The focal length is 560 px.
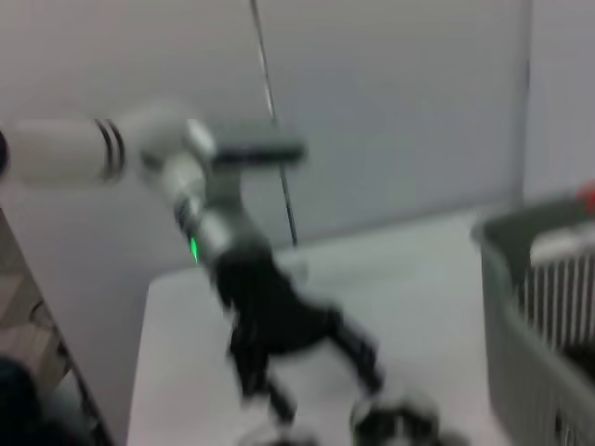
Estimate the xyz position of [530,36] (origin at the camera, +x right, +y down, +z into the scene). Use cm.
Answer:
(31.2, -26.1, 78.1)

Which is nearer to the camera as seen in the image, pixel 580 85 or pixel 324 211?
pixel 580 85

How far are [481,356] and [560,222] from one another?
0.18 m

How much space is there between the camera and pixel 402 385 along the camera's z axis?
57.4 cm

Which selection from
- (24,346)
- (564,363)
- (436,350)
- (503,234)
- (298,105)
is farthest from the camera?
(24,346)

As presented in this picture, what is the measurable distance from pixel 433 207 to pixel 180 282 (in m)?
0.40

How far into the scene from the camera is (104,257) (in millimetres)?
832

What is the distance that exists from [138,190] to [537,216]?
53.1 cm

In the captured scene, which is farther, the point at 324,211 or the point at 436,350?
the point at 324,211

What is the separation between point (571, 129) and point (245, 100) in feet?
1.40

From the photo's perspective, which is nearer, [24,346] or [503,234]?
[503,234]

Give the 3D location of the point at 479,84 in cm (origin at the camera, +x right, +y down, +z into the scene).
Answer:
(24.9, -20.1, 80.2)

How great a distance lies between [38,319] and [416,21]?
182.2 cm

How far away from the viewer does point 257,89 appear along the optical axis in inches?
29.57

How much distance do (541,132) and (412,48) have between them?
8.62 inches

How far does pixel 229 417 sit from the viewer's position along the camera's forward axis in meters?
0.57

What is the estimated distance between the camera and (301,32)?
28.60 inches

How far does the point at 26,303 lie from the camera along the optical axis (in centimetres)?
216.9

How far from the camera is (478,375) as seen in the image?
0.57 meters

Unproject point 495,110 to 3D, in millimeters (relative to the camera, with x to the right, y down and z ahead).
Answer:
(281, -169, 825)

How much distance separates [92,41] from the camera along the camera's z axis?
0.69 meters

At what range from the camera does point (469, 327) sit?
2.094ft

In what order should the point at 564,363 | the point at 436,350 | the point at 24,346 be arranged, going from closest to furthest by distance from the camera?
the point at 564,363, the point at 436,350, the point at 24,346
